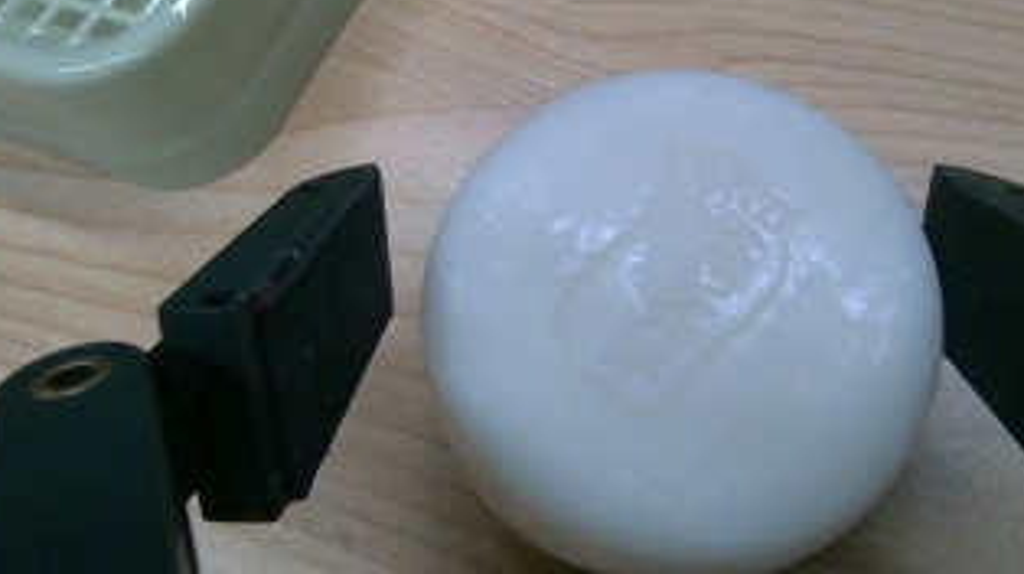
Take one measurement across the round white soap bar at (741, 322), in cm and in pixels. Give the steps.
Physical size ≈ 5.7 cm
Edges: (425, 322), (940, 322)
Size in pixels = 940 − 425 = 515 px
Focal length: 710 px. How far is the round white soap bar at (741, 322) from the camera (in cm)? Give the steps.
Distance from the camera = focal length × physical size / size in pixels = 710 × 5.7 / 515 = 7.9 cm
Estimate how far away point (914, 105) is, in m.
0.136
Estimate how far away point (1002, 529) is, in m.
0.102
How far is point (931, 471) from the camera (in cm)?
10.6
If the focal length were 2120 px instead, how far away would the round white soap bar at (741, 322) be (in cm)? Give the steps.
Distance from the camera = focal length × physical size / size in pixels = 2120 × 5.7 / 515 = 23.5 cm
